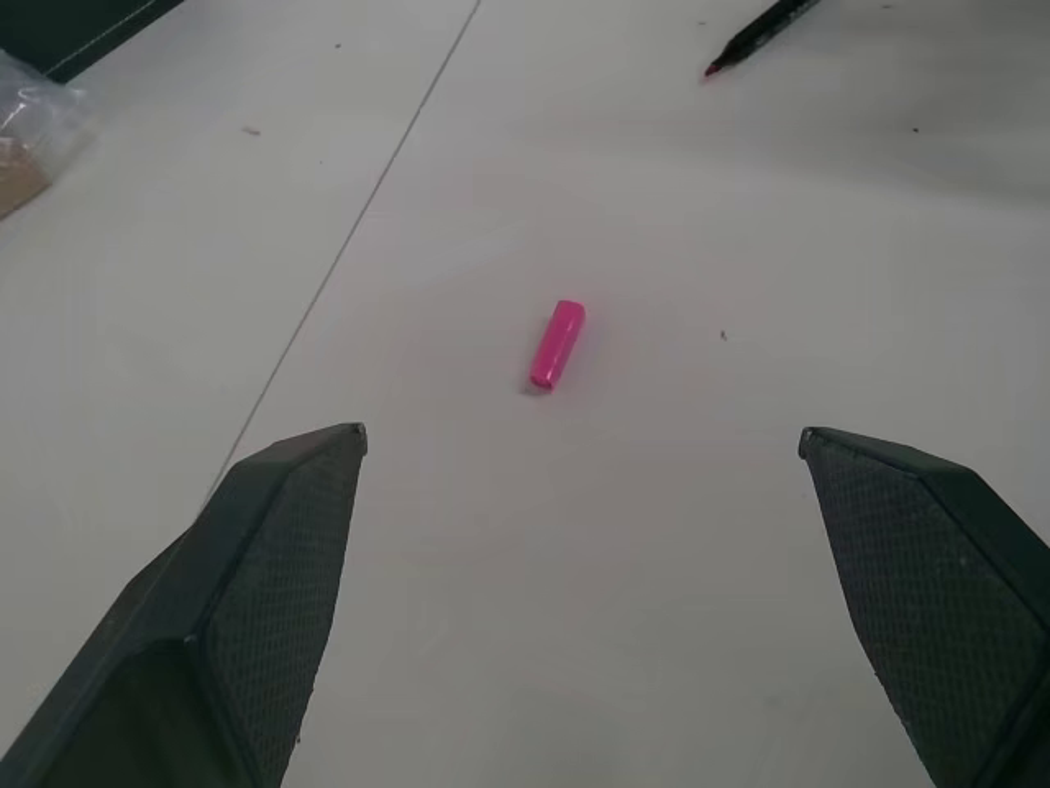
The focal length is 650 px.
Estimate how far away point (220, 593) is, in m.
0.059
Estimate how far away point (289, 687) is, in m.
0.070
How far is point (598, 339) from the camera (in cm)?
23.2
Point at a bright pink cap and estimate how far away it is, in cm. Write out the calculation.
Location: (566, 320)
Endpoints: (538, 386), (575, 302)
Apparent size = sqrt((575 - 538)^2 + (386 - 302)^2) = 92 px
Physical size ≈ 3.2 cm
Depth = focal length * physical size / apparent size = 650 * 3.2 / 92 = 22.6 cm
